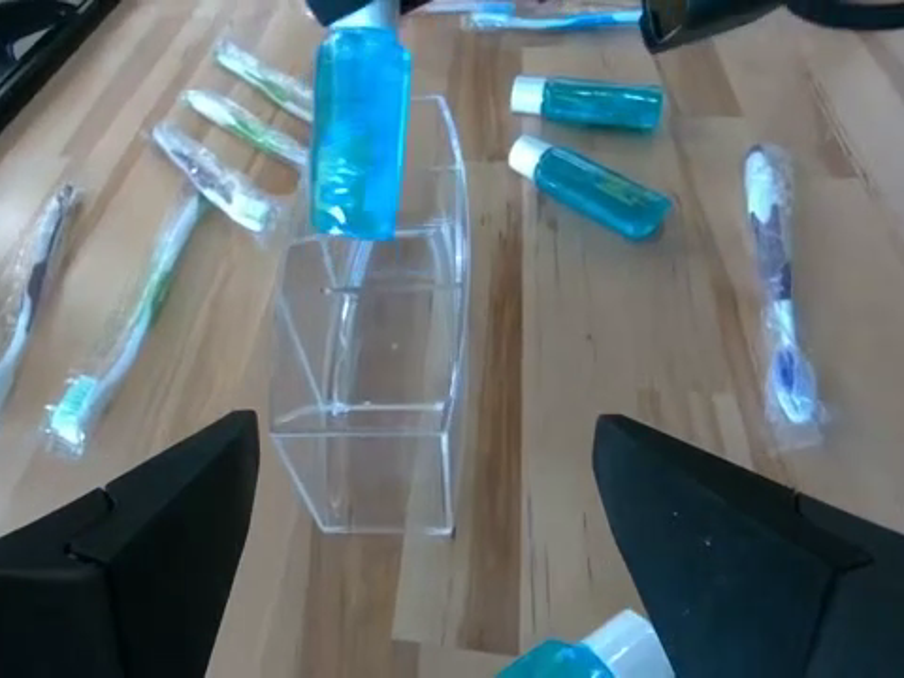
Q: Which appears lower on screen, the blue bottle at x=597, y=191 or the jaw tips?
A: The jaw tips
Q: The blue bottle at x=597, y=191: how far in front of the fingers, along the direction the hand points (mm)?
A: Around 237 mm
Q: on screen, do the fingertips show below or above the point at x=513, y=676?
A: Above
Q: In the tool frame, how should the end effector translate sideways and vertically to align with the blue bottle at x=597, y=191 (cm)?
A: Right 11.1 cm / up 2.1 cm
